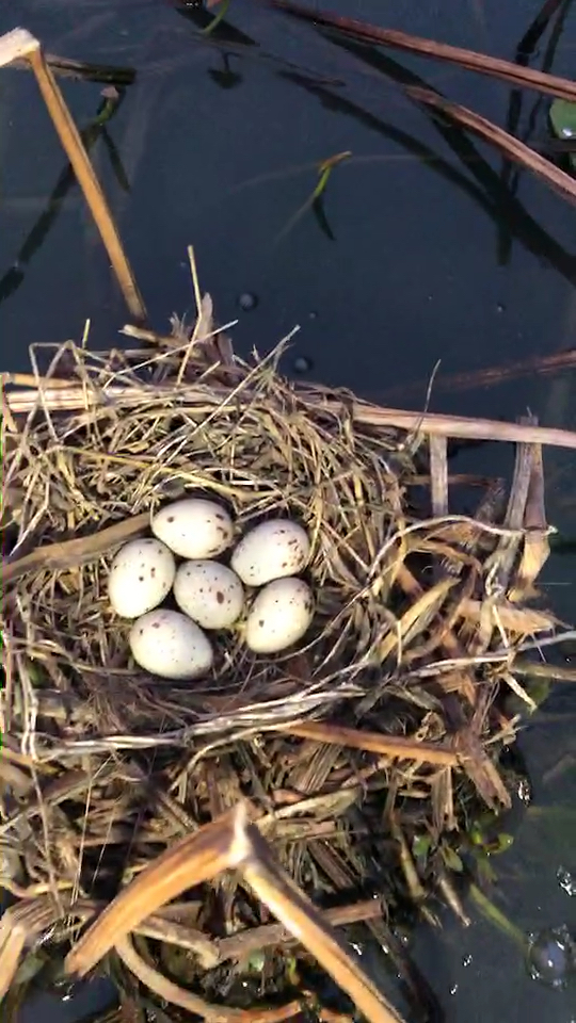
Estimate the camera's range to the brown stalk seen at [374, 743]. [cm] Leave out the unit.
78.1
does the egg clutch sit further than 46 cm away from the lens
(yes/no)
Yes.
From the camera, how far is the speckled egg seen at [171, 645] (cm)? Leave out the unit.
84.3
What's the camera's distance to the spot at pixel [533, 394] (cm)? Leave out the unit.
91.7
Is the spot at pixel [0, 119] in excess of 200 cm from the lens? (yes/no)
No.
